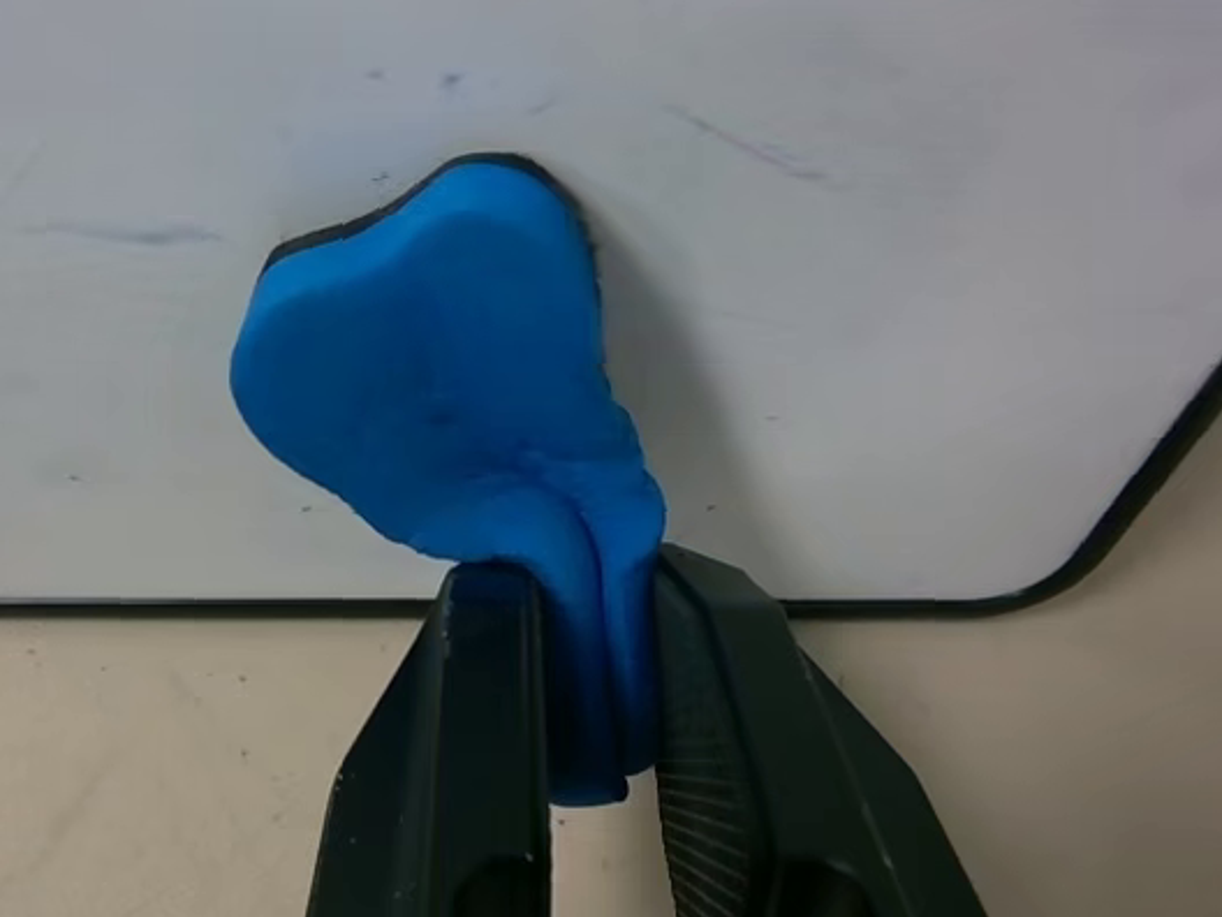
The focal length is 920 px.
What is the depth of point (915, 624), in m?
0.135
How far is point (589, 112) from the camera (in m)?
0.081
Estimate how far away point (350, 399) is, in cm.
8.6
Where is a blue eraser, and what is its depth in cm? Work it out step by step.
Location: (422, 348)
Opposite edges: (363, 219), (636, 772)
Apparent span = √((636 - 363)² + (772 - 219)²) = 617 px
True span ≈ 5.9 cm
Depth = focal length × true span / apparent span = 920 × 5.9 / 617 = 8.8 cm
